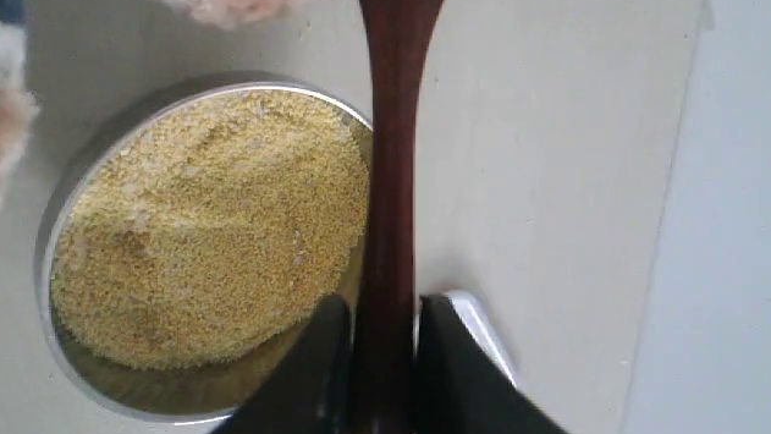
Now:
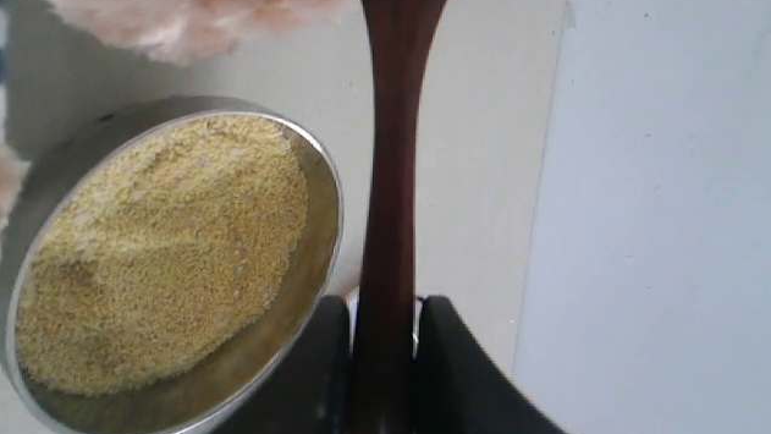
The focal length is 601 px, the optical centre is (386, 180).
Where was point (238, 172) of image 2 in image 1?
[298, 158]
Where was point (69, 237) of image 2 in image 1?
[118, 205]
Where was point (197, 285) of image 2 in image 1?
[251, 271]
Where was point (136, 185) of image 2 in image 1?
[190, 160]
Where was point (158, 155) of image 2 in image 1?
[212, 132]
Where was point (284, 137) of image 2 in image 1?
[343, 123]
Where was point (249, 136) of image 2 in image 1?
[306, 119]
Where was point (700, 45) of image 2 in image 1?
out of view
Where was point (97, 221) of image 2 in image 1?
[148, 193]
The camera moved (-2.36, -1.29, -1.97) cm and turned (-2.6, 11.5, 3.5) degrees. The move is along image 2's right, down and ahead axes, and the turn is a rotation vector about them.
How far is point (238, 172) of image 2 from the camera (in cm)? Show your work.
Match in image 1: (298, 158)
Lens distortion: small
Corrected for the turn = (298, 158) rotated by (2.6, -11.5, -3.5) degrees = (167, 138)
Shift in x = 167 - 238 = -71 px
Pixels from centre = 167 - 386 = -219 px
Depth = (focal length · move right - pixels from centre · move ahead) / shift = (601 · (-2.36) - (-219) · (-1.97)) / (-71) = (-1418.36 - 431.43) / (-71) = -1849.79 / (-71) = 26.1 cm
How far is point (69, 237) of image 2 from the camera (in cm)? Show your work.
Match in image 1: (118, 205)
Lens distortion: small
Corrected for the turn = (118, 205) rotated by (2.6, -11.5, -3.5) degrees = (-41, 201)
Shift in x = -41 - 69 = -110 px
Pixels from centre = -41 - 386 = -427 px
Depth = (focal length · move right - pixels from centre · move ahead) / shift = (601 · (-2.36) - (-427) · (-1.97)) / (-110) = (-1418.36 - 841.19) / (-110) = -2259.55 / (-110) = 20.5 cm
